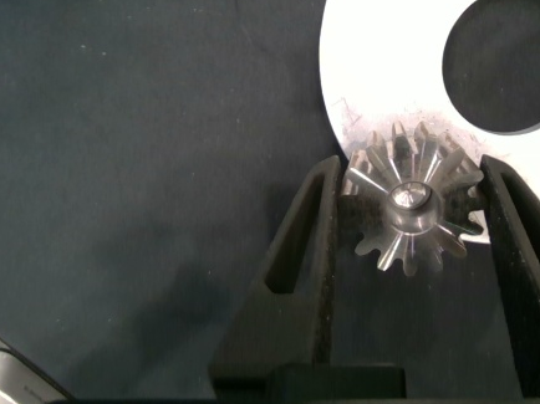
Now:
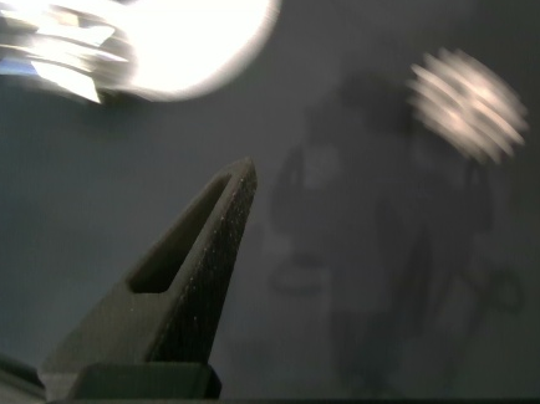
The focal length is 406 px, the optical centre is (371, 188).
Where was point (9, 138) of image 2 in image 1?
[242, 219]
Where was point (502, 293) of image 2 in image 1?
out of view
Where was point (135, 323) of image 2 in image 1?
on the gripper
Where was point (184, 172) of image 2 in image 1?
[439, 332]
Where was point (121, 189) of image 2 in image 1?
[351, 322]
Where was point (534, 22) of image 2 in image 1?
out of view
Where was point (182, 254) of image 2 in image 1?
on the gripper
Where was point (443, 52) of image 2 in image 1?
out of view
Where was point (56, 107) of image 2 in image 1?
hidden
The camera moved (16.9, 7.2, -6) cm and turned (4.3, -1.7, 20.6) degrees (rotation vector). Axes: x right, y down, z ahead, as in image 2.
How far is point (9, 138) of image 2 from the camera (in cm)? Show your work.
Same point in image 1: (242, 219)
Lens distortion: small
With the camera's turn undone = (242, 219) rotated by (-4.3, 1.7, -20.6) degrees = (278, 290)
Disparity in x = 278 − 9 = 269 px
Pixels from centre = 278 − 371 = -93 px
Depth = (focal length × move right − pixels from centre × move ahead) / disparity = (406 × 16.9 − (-93) × (-6)) / 269 = (6861.4 − 558) / 269 = 6303.4 / 269 = 23.4 cm
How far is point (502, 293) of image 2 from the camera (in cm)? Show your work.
Same point in image 1: out of view, so can't triangulate
Depth by eye ≈ 25.5 cm
